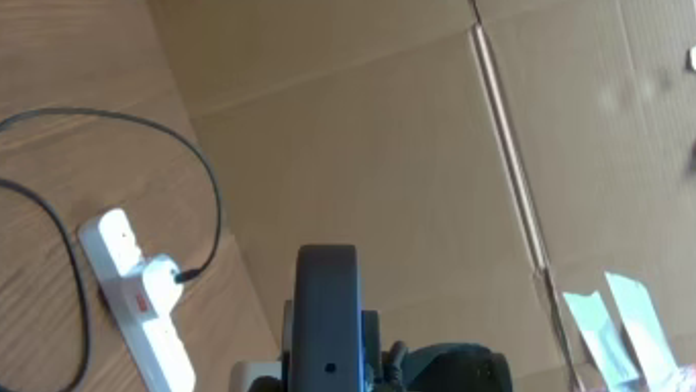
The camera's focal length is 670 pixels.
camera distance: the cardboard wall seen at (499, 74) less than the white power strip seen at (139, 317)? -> No.
